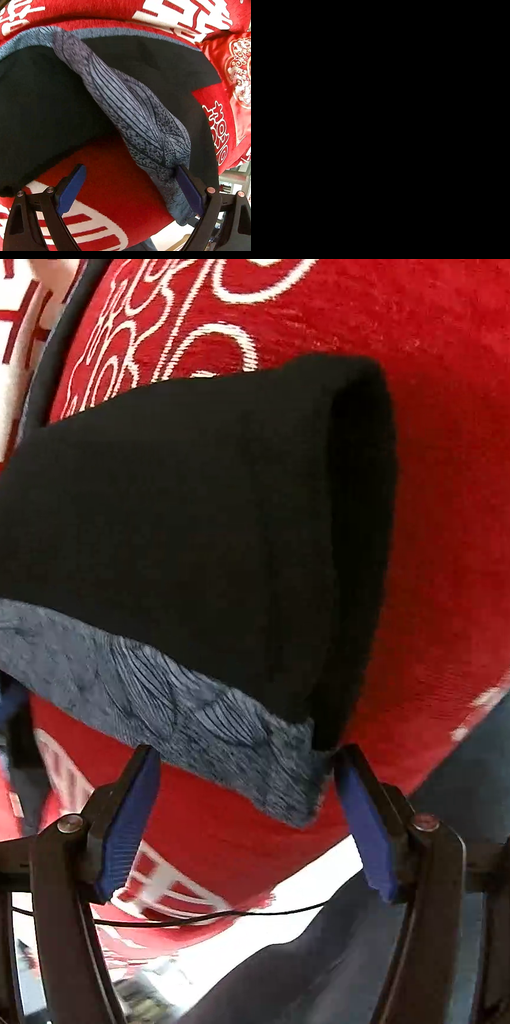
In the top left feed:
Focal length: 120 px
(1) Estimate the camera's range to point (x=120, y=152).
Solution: Approximately 5.3 inches
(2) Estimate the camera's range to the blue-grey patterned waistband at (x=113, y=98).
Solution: Approximately 3.9 inches
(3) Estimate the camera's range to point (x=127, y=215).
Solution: Approximately 4.8 inches
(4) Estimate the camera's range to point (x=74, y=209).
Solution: Approximately 4.0 inches
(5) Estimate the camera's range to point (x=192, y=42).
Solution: Approximately 12.3 inches
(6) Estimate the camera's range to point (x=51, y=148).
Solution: Approximately 4.1 inches
